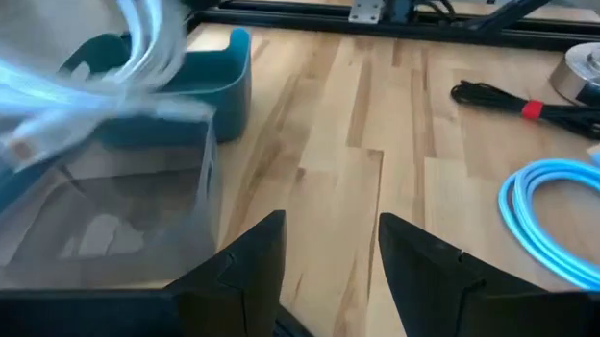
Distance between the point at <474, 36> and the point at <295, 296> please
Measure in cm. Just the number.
49
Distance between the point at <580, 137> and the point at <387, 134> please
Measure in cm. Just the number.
22
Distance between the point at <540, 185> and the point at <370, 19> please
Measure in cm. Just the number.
37
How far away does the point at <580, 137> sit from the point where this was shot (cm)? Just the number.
35
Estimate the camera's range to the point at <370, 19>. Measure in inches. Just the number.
21
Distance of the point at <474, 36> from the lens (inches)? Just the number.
19
